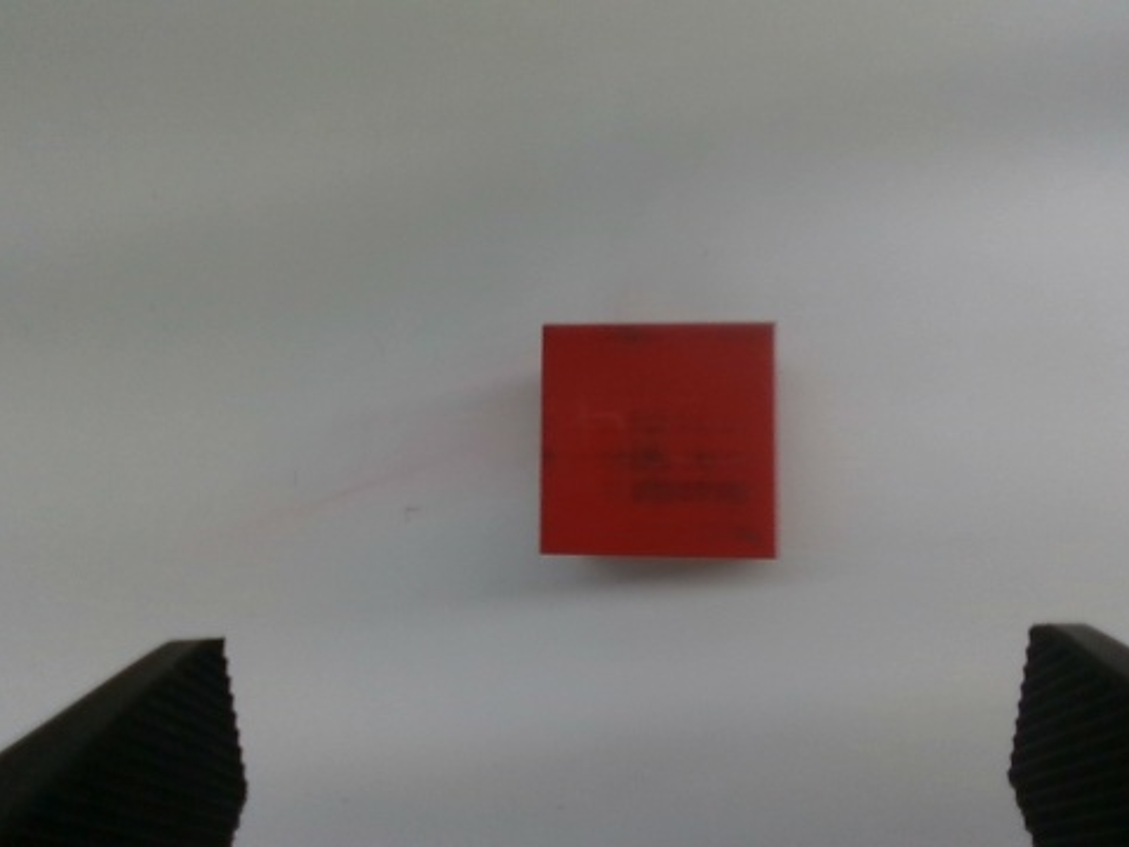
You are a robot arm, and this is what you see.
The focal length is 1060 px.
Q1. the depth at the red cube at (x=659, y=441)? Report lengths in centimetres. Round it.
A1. I'd estimate 23 centimetres.

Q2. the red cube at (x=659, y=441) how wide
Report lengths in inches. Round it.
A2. That'd be about 2 inches.

